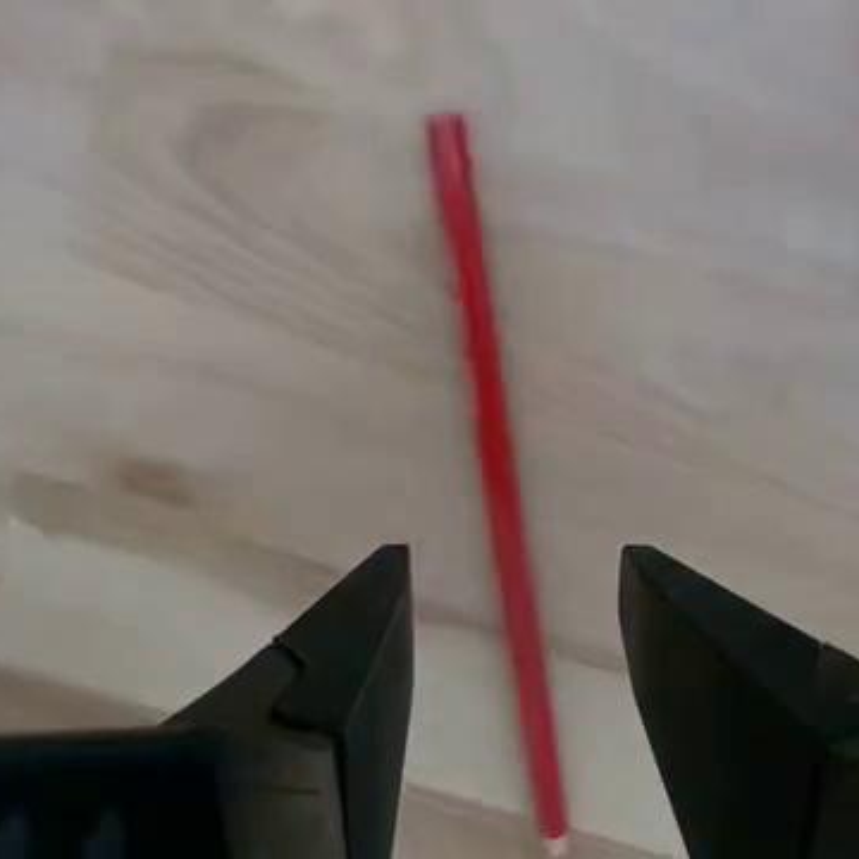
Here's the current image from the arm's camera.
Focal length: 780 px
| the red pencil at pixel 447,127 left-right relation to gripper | Left. |
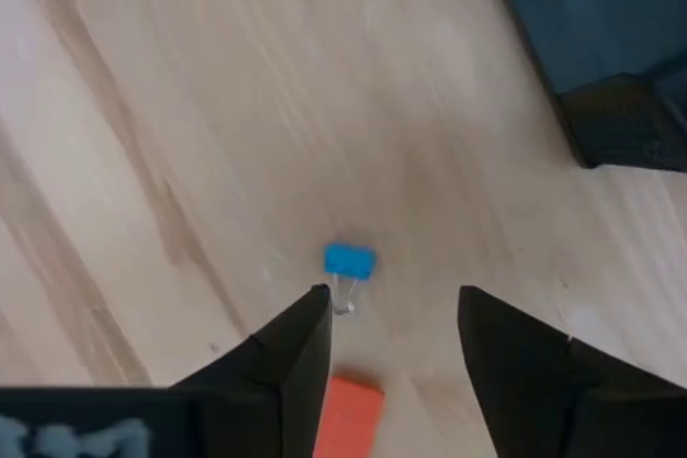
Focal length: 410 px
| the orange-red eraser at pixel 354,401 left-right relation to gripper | Left. |
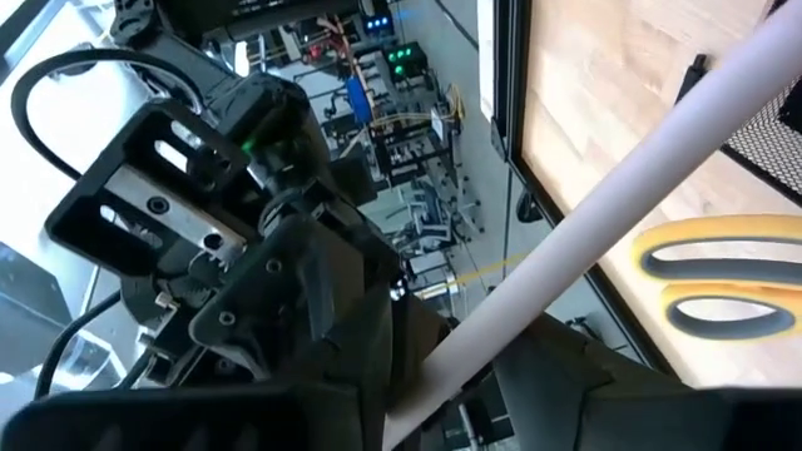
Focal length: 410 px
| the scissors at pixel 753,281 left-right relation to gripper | Right. |
